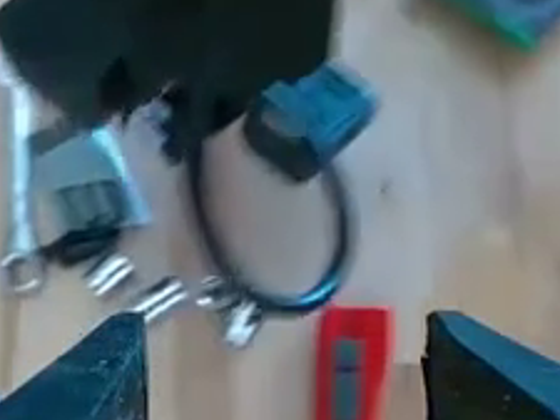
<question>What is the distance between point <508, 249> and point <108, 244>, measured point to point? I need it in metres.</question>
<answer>0.201 m</answer>
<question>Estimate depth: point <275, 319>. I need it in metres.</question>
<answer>0.403 m</answer>
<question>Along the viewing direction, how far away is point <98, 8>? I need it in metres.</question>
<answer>0.252 m</answer>
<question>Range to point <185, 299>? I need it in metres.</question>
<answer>0.405 m</answer>
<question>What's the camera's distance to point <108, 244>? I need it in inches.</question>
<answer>15.9 in</answer>
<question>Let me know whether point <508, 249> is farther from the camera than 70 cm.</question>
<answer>no</answer>
